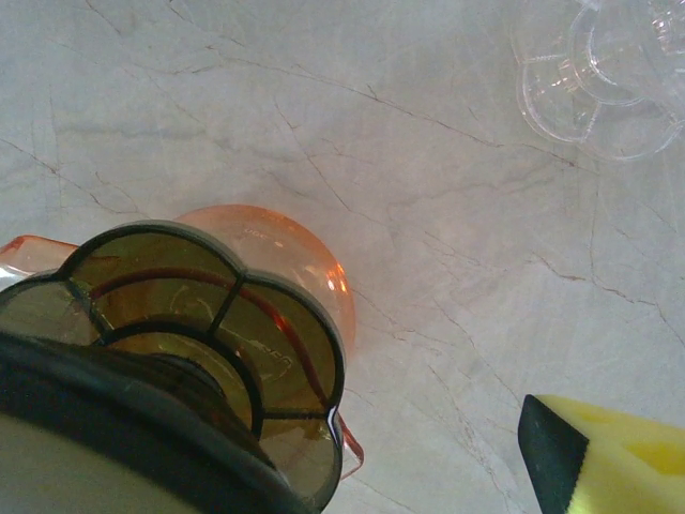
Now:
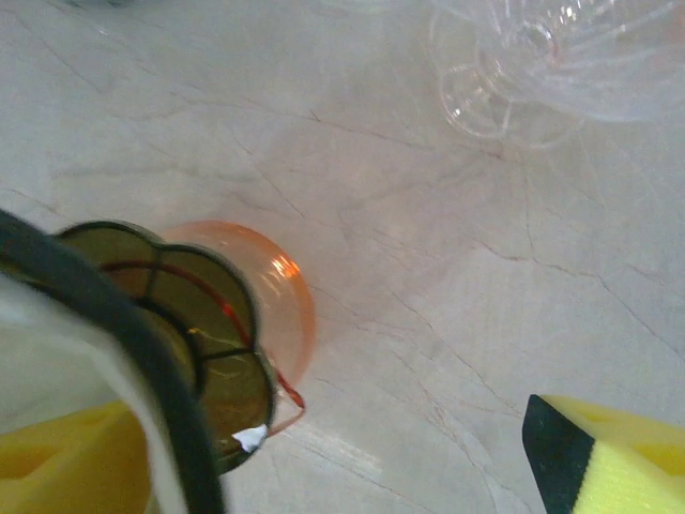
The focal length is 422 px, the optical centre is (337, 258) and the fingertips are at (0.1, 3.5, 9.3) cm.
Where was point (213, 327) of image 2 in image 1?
[278, 361]
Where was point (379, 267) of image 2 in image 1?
[425, 273]
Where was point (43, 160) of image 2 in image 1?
[46, 109]
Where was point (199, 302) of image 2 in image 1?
[262, 327]
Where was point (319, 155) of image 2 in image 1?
[372, 140]
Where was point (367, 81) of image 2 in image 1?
[437, 60]
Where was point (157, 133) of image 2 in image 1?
[186, 92]
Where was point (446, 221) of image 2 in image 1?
[505, 229]
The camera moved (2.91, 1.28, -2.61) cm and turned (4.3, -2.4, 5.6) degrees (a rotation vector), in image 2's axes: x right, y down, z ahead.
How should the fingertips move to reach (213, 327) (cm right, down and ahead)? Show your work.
In image 1: (278, 361)
Lens distortion: small
With the camera's turn undone = (278, 361) rotated by (-4.3, 2.4, -5.6) degrees = (307, 399)
Disparity in x = 307 - 213 = 94 px
Pixels from centre = 307 - 337 = -30 px
Depth = (focal length · move right - pixels from centre · move ahead) / disparity = (422 · 2.91 - (-30) · (-2.61)) / 94 = (1228.02 - 78.3) / 94 = 1149.72 / 94 = 12.2 cm
Right of the camera = (x - centre x) · depth / focal length = (213 - 337) · 12.2 / 422 = -3.6 cm
Down from the camera = (y - centre y) · depth / focal length = (327 - 258) · 12.2 / 422 = 2.0 cm
From the fingertips = (right, down, depth) - fingertips = (-3.6, 2.0, 12.2) - (0.1, 3.5, 9.3) = (-3.7, -1.5, 2.9) cm
Between the fingers? no
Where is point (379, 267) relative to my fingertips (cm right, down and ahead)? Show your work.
In image 1: (425, 273)
Lens distortion: small
With the camera's turn undone = (425, 273) rotated by (-4.3, 2.4, -5.6) degrees = (447, 295)
Disparity in x = 447 - 379 = 68 px
Pixels from centre = 447 - 337 = 110 px
Depth = (focal length · move right - pixels from centre · move ahead) / disparity = (422 · 2.91 - 110 · (-2.61)) / 68 = (1228.02 - (-287.1)) / 68 = 1515.12 / 68 = 22.3 cm
Right of the camera = (x - centre x) · depth / focal length = (379 - 337) · 22.3 / 422 = 2.2 cm
Down from the camera = (y - centre y) · depth / focal length = (267 - 258) · 22.3 / 422 = 0.5 cm
From the fingertips = (right, down, depth) - fingertips = (2.2, 0.5, 22.3) - (0.1, 3.5, 9.3) = (2.1, -3.0, 13.0) cm
Between the fingers? no
